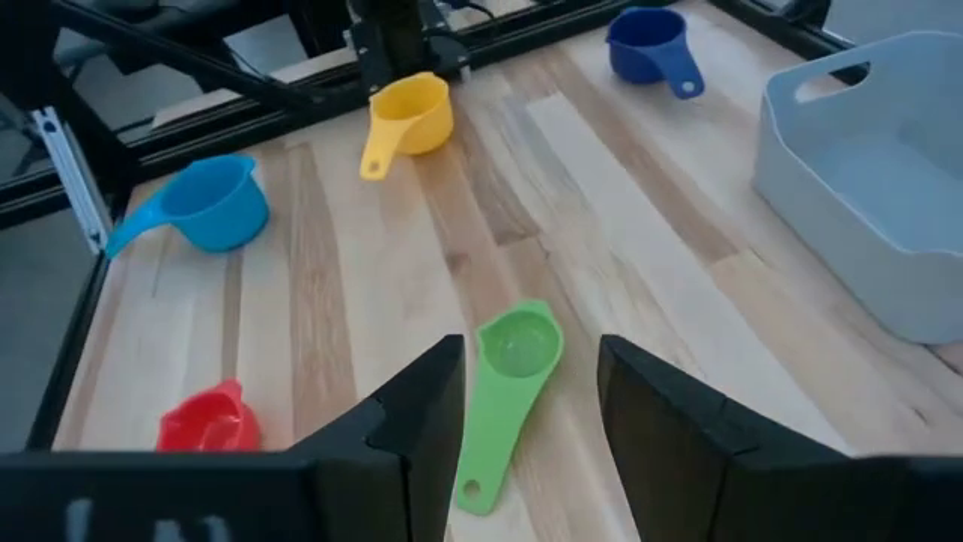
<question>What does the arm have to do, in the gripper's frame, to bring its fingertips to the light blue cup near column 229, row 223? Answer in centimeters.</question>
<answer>24.9 cm left, then 5.6 cm down, then 33.3 cm forward.</answer>
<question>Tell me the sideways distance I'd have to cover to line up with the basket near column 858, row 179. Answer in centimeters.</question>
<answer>27.3 cm right.</answer>
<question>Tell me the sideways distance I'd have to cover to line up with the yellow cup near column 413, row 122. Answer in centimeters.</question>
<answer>8.4 cm left.</answer>
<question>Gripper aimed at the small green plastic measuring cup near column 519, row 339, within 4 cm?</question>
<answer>No.</answer>
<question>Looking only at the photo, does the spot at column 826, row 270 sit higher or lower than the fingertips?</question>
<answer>Higher.</answer>
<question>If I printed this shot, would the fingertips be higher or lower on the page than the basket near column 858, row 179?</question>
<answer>Lower.</answer>
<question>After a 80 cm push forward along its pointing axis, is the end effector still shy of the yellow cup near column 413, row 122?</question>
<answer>No.</answer>
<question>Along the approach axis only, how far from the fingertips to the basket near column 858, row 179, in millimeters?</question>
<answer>280 mm.</answer>
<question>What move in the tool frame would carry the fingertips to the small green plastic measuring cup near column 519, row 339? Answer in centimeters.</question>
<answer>0.8 cm right, then 9.9 cm down, then 19.4 cm forward.</answer>
